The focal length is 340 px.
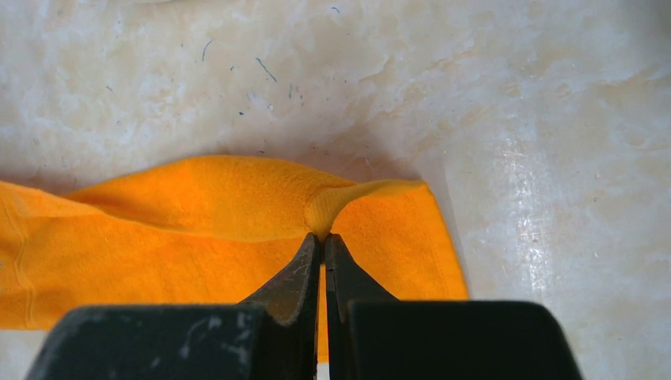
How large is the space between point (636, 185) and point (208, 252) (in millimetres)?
305

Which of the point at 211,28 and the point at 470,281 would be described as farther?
the point at 211,28

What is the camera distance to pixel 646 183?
20.3 cm

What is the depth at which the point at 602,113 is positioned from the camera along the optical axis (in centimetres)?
20.5

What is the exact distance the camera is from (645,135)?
0.201 m

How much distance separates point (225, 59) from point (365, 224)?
167 millimetres

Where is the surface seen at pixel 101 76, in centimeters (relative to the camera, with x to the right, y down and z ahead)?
(-20.6, -10.2, 29.8)

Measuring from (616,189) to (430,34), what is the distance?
151 millimetres

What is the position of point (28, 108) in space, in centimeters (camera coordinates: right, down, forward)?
(-29.6, -8.1, 32.5)

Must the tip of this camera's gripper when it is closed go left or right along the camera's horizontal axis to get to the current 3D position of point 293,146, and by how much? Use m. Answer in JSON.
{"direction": "left", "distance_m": 0.028}

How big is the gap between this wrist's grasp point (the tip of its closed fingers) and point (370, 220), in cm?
10.0

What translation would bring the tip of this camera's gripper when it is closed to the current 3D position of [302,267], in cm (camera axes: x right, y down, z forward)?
(-0.6, 0.2, -4.9)

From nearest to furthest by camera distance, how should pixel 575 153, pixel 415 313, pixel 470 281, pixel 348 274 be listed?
1. pixel 415 313
2. pixel 348 274
3. pixel 575 153
4. pixel 470 281

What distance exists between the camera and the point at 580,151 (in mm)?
210

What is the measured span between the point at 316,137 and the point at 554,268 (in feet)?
0.607

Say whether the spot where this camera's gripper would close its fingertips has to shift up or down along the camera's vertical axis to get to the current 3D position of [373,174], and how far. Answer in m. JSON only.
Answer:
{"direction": "up", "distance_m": 0.033}

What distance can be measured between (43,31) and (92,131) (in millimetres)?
103

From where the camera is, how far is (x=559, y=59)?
0.680 feet

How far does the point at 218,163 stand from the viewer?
26.9 cm

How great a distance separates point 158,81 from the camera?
0.930 ft

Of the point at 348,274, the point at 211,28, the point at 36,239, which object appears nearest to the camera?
the point at 348,274

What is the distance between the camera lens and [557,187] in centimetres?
21.6

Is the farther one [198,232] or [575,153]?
[198,232]

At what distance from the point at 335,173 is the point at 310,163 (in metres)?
0.021

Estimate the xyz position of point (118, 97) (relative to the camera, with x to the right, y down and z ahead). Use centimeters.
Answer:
(-19.0, -8.3, 29.6)

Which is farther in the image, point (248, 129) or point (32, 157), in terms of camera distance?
point (32, 157)

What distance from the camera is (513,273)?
9.04 inches
